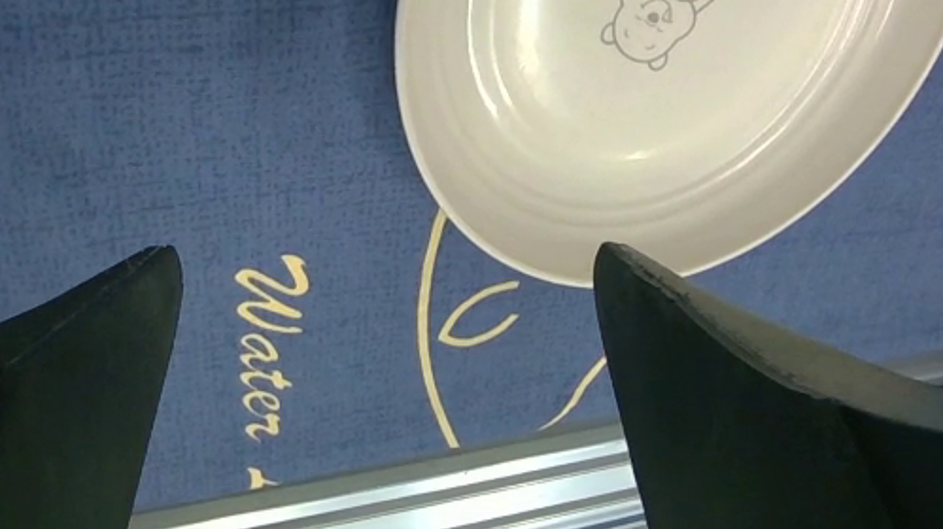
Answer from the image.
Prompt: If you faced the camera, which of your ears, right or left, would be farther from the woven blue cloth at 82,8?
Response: left

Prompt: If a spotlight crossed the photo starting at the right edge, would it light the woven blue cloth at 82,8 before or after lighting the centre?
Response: after

